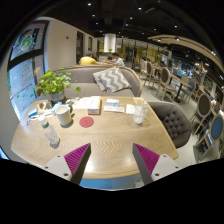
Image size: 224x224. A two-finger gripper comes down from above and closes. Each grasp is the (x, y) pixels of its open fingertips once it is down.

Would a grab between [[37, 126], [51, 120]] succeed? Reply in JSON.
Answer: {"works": true}

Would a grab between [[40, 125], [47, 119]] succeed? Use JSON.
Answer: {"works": true}

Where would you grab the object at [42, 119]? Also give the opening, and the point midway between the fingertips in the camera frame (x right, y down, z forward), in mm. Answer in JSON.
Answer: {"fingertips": [[39, 127], [49, 120]], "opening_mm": 60, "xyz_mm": [-294, 52, 292]}

